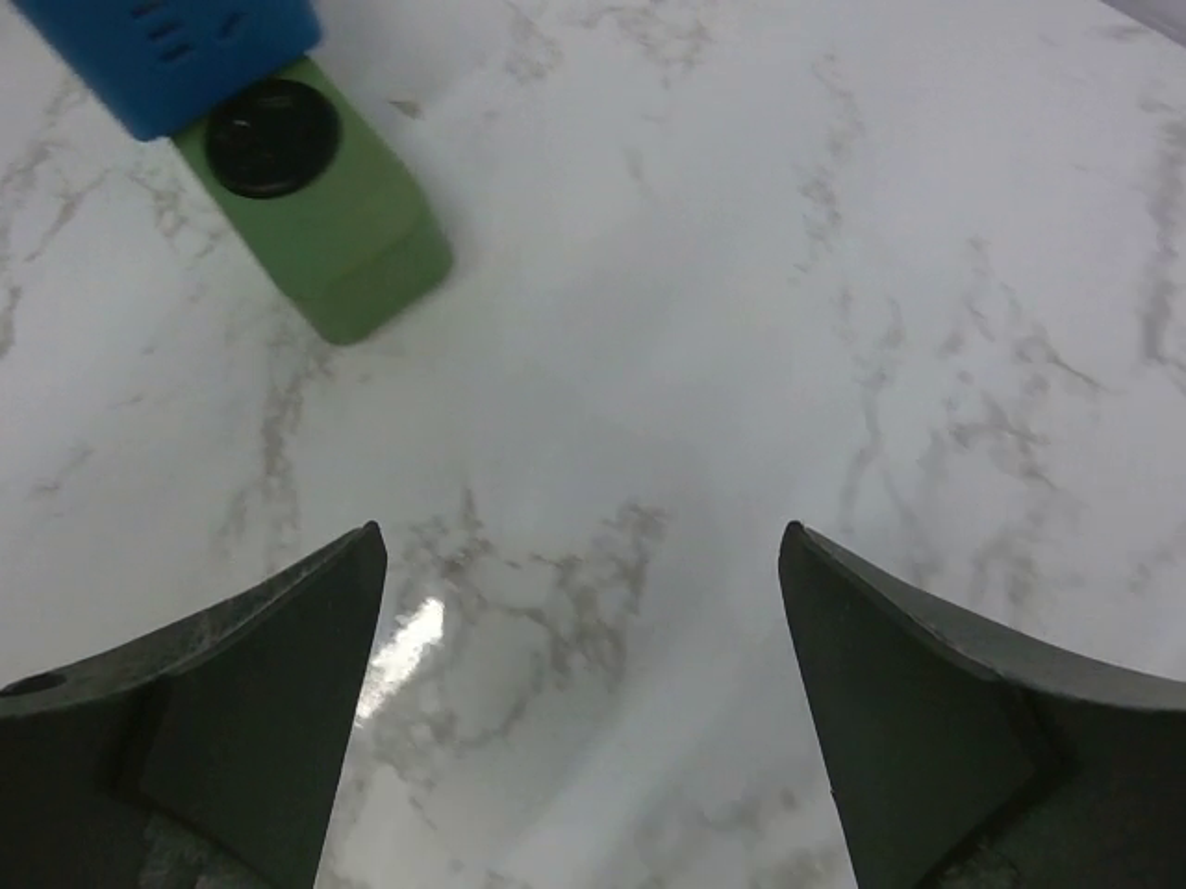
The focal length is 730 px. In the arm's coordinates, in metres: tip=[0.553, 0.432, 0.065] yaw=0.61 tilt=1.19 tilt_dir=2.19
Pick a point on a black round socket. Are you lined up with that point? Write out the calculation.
Black round socket: at (273, 137)
Spot straight below the gripper: (584, 577)
Offset right in the picture ≈ -0.082 m
Offset up in the picture ≈ 0.112 m
Picture right, in the arm's axes = (cos(yaw), sin(yaw)) = (cos(0.61), sin(0.61)) = (0.820, 0.573)
Picture up, in the arm's axes = (-sin(yaw), cos(yaw)) = (-0.573, 0.820)
Move = offset right · picture right + offset up · picture up = -0.082 · (0.820, 0.573) + 0.112 · (-0.573, 0.820) = (-0.131, 0.045) m
Goal = tip + move = (0.553, 0.432) + (-0.131, 0.045) = (0.422, 0.477) m
Distance to move = √((-0.131)² + 0.045²) = 0.139 m
Lined up (within 0.02 m)? 0.139 ≥ 0.02, so no
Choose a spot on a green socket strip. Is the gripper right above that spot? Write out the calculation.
Green socket strip: at (327, 208)
Spot straight below the gripper: (584, 577)
Offset right in the picture ≈ -0.065 m
Offset up in the picture ≈ 0.090 m
Picture right, in the arm's axes = (cos(yaw), sin(yaw)) = (cos(0.61), sin(0.61)) = (0.820, 0.573)
Picture up, in the arm's axes = (-sin(yaw), cos(yaw)) = (-0.573, 0.820)
Move = offset right · picture right + offset up · picture up = -0.065 · (0.820, 0.573) + 0.090 · (-0.573, 0.820) = (-0.105, 0.037) m
Goal = tip + move = (0.553, 0.432) + (-0.105, 0.037) = (0.448, 0.469) m
Distance to move = √((-0.105)² + 0.037²) = 0.111 m
Lined up (within 0.02 m)? 0.111 ≥ 0.02, so no
